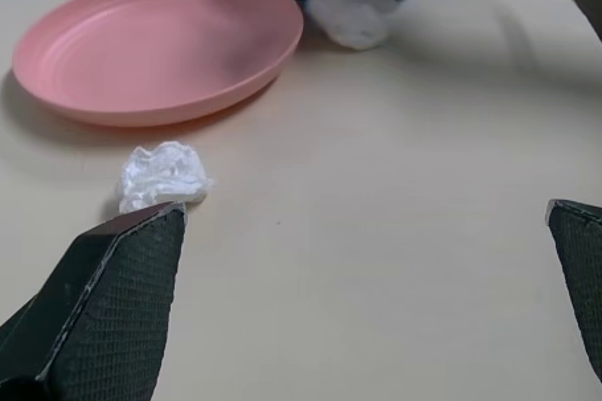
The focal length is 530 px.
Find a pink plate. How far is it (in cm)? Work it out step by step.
Position in the image: (158, 49)
Endpoints: (15, 74), (302, 26)
Span in the image = √((302 − 15)² + (74 − 26)²) = 291 px
Physical span ≈ 19.0 cm
Distance = focal length × physical span / span in the image = 530 × 19.0 / 291 = 34.6 cm
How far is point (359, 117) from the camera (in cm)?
32.5
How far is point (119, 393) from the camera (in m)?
0.071
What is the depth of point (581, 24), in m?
0.421
